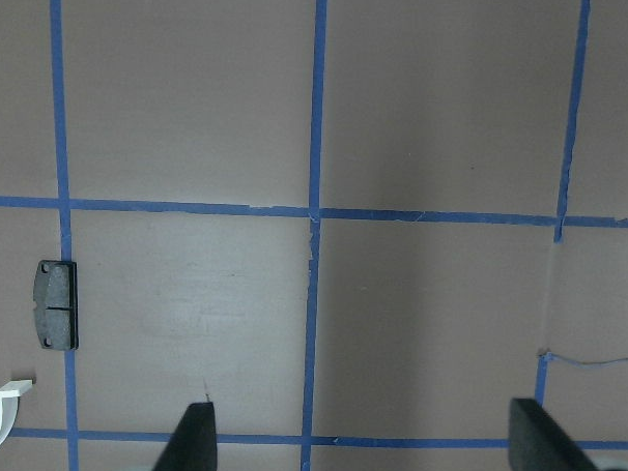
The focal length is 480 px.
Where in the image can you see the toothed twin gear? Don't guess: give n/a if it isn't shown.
n/a
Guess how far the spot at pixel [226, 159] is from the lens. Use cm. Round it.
46 centimetres
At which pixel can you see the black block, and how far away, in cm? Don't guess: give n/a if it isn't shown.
[56, 305], 47 centimetres
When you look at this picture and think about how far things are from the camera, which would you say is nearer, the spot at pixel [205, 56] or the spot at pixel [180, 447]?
the spot at pixel [180, 447]
